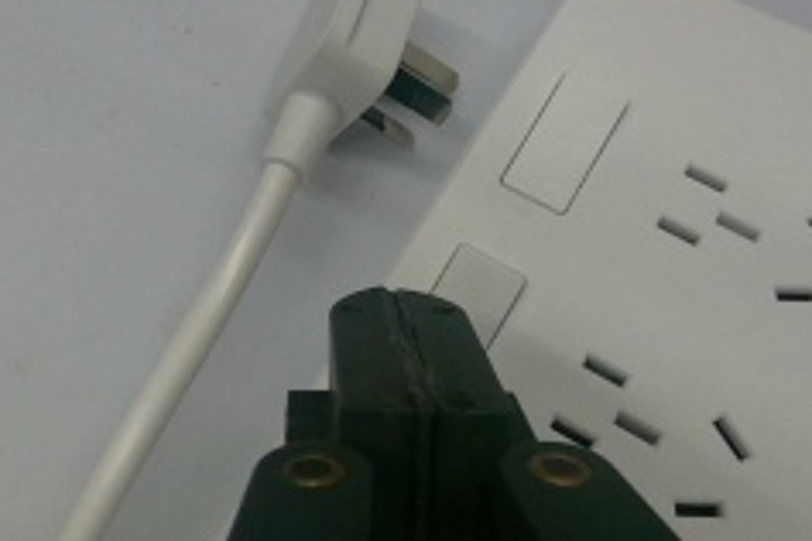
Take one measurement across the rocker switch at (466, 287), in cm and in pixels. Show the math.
Actual span ≈ 1.4 cm
Opposite edges: (443, 273), (507, 313)
Span in the image = √((507 − 443)² + (313 − 273)²) = 75 px
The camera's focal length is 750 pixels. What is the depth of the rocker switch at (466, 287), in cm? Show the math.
Distance from the camera = focal length × actual span ÷ span in the image = 750 × 1.4 ÷ 75 = 14.0 cm
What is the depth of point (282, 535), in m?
0.06
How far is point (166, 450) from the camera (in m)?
0.15
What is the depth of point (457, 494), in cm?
7.6
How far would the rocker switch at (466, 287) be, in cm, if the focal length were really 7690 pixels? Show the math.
Distance from the camera = focal length × actual span ÷ span in the image = 7690 × 1.4 ÷ 75 = 143.5 cm
